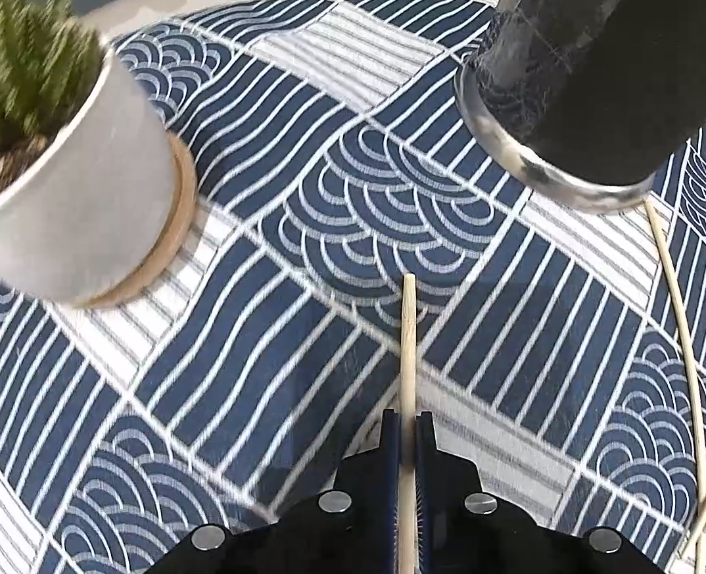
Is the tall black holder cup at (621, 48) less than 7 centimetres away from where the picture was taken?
No
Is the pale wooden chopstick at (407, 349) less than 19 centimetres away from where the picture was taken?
Yes
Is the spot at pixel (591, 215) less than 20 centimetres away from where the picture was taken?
Yes
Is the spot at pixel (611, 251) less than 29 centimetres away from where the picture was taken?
Yes
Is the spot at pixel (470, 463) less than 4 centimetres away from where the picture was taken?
No
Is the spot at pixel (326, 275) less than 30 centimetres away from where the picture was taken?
Yes
